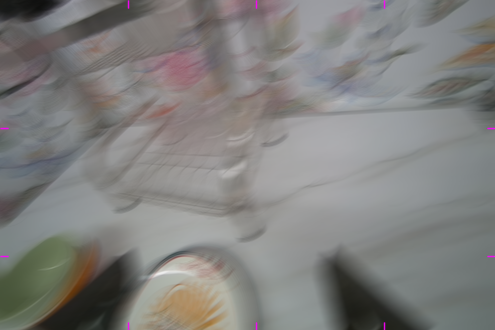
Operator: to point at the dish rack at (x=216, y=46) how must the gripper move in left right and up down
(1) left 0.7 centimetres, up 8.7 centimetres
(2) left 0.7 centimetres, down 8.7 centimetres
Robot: 1
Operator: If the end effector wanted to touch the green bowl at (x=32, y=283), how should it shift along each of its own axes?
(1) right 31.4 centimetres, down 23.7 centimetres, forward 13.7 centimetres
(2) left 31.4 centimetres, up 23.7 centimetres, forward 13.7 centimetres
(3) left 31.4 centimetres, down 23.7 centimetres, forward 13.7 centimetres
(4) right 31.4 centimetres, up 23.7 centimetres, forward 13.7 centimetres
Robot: 3
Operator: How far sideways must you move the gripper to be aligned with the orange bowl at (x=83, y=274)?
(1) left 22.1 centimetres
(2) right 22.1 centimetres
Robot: 1
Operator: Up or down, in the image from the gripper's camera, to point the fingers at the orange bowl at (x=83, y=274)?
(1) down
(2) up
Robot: 1
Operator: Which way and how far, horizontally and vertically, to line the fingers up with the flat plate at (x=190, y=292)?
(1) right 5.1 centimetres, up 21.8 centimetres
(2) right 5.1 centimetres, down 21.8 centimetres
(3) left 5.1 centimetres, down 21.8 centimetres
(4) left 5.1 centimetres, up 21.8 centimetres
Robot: 3
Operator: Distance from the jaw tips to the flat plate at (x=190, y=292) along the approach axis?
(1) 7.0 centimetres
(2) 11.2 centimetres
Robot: 2
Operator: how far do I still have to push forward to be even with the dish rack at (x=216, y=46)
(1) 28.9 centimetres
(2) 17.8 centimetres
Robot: 2
